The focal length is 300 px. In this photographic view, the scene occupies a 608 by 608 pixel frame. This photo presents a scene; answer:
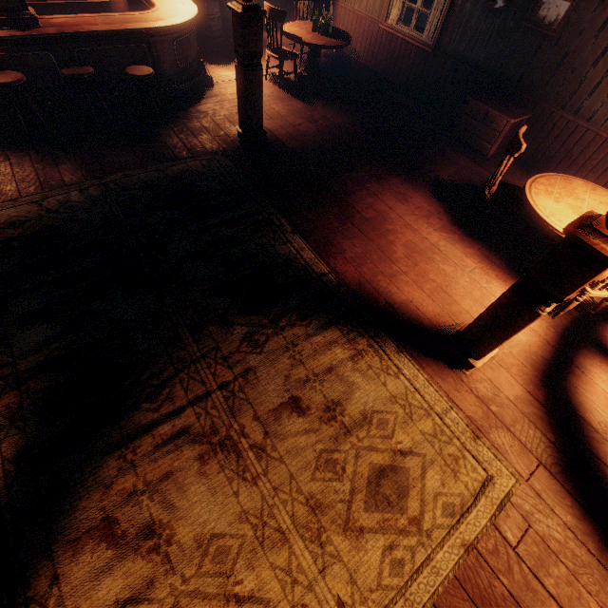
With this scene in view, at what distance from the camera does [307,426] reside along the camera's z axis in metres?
2.59

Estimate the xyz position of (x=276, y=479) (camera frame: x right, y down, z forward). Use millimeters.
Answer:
(-209, 1351, 2344)

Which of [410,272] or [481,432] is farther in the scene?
[410,272]

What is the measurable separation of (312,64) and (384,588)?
837 cm

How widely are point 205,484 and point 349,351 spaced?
64.9 inches

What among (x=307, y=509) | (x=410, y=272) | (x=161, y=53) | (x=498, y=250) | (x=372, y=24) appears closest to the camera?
(x=307, y=509)

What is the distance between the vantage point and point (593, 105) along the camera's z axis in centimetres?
473

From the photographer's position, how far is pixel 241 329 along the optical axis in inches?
119

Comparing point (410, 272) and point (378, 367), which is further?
point (410, 272)

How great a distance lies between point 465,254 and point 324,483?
11.0ft

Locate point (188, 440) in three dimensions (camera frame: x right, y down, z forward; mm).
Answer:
(-920, 1087, 2424)

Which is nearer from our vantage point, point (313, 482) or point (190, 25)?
point (313, 482)

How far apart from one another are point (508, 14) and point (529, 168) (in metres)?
2.51

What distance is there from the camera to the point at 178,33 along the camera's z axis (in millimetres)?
5246

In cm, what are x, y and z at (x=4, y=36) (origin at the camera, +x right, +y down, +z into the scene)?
(-400, -357, 405)

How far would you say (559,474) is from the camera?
8.60 feet

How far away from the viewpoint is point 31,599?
1.84 metres

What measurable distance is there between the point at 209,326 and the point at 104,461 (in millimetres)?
1327

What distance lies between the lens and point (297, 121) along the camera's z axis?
18.5 ft

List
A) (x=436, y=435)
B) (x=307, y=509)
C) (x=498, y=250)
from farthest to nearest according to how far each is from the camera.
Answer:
(x=498, y=250) → (x=436, y=435) → (x=307, y=509)

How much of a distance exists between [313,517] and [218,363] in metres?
1.46

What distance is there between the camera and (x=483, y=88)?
5793mm

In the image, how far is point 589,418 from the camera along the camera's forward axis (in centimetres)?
294
